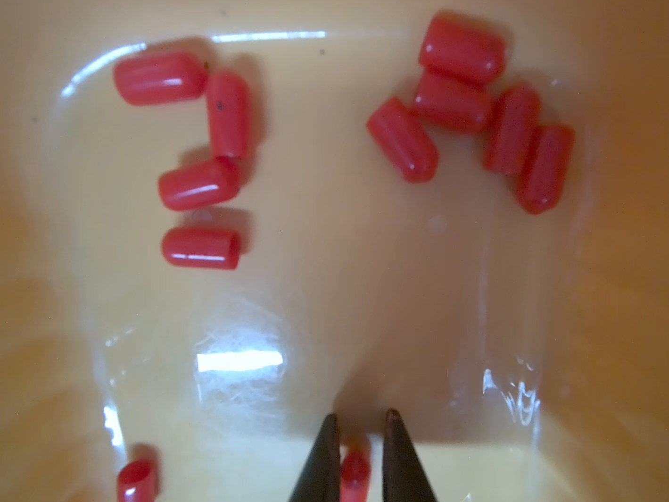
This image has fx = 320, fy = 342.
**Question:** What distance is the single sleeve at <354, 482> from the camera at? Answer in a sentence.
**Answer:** That's 97 millimeters.

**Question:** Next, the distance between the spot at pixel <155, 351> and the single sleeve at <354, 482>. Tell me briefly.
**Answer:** About 69 millimeters, straight-line.

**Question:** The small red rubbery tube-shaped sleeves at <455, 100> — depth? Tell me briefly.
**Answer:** Roughly 69 millimeters from the viewpoint.

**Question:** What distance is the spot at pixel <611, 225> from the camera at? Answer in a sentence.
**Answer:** I'd estimate 70 millimeters.

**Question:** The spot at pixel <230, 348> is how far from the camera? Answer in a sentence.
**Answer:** It's roughly 95 millimeters from the lens.

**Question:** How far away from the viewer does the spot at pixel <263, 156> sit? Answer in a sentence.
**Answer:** It's about 81 millimeters away.

